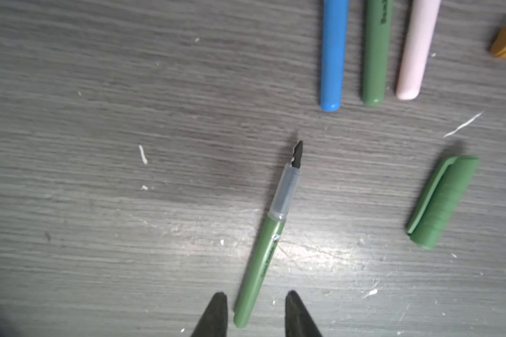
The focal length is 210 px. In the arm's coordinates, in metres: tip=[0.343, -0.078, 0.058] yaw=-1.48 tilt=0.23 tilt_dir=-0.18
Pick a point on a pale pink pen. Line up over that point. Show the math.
Pale pink pen: pixel (424, 13)
Where the gripper would land: (247, 248)
Error right in the picture ≈ 0.084 m
Error up in the picture ≈ 0.121 m
Picture right, in the arm's axes = (cos(yaw), sin(yaw)) = (cos(-1.48), sin(-1.48)) = (0.091, -0.996)
Picture up, in the arm's axes = (-sin(yaw), cos(yaw)) = (0.996, 0.091)
Move = error right * picture right + error up * picture up = 0.084 * (0.091, -0.996) + 0.121 * (0.996, 0.091) = (0.128, -0.073) m
New position = tip + move = (0.343, -0.078) + (0.128, -0.073) = (0.471, -0.151) m
Distance to move = sqrt(0.128^2 + (-0.073)^2) = 0.147 m
Already lined up (within 0.02 m)? 0.147 >= 0.02, so no
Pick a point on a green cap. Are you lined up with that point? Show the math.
Green cap: pixel (449, 181)
Where the gripper would land: (247, 248)
Error right in the picture ≈ 0.120 m
Error up in the picture ≈ 0.041 m
Picture right, in the arm's axes = (cos(yaw), sin(yaw)) = (cos(-1.48), sin(-1.48)) = (0.091, -0.996)
Picture up, in the arm's axes = (-sin(yaw), cos(yaw)) = (0.996, 0.091)
Move = error right * picture right + error up * picture up = 0.120 * (0.091, -0.996) + 0.041 * (0.996, 0.091) = (0.052, -0.116) m
New position = tip + move = (0.343, -0.078) + (0.052, -0.116) = (0.395, -0.194) m
Distance to move = sqrt(0.052^2 + (-0.116)^2) = 0.127 m
Lined up (within 0.02 m)? 0.127 >= 0.02, so no
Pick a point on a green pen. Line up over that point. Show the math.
Green pen: pixel (285, 191)
Where the gripper would land: (247, 248)
Error right in the picture ≈ 0.022 m
Error up in the picture ≈ 0.038 m
Picture right, in the arm's axes = (cos(yaw), sin(yaw)) = (cos(-1.48), sin(-1.48)) = (0.091, -0.996)
Picture up, in the arm's axes = (-sin(yaw), cos(yaw)) = (0.996, 0.091)
Move = error right * picture right + error up * picture up = 0.022 * (0.091, -0.996) + 0.038 * (0.996, 0.091) = (0.040, -0.018) m
New position = tip + move = (0.343, -0.078) + (0.040, -0.018) = (0.383, -0.096) m
Distance to move = sqrt(0.040^2 + (-0.018)^2) = 0.044 m
Already lined up (within 0.02 m)? 0.044 >= 0.02, so no
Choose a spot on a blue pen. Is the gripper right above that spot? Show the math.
Blue pen: pixel (336, 13)
Where the gripper would land: (247, 248)
Error right in the picture ≈ 0.042 m
Error up in the picture ≈ 0.120 m
Picture right, in the arm's axes = (cos(yaw), sin(yaw)) = (cos(-1.48), sin(-1.48)) = (0.091, -0.996)
Picture up, in the arm's axes = (-sin(yaw), cos(yaw)) = (0.996, 0.091)
Move = error right * picture right + error up * picture up = 0.042 * (0.091, -0.996) + 0.120 * (0.996, 0.091) = (0.123, -0.031) m
New position = tip + move = (0.343, -0.078) + (0.123, -0.031) = (0.466, -0.109) m
Distance to move = sqrt(0.123^2 + (-0.031)^2) = 0.127 m
Lined up (within 0.02 m)? 0.127 >= 0.02, so no
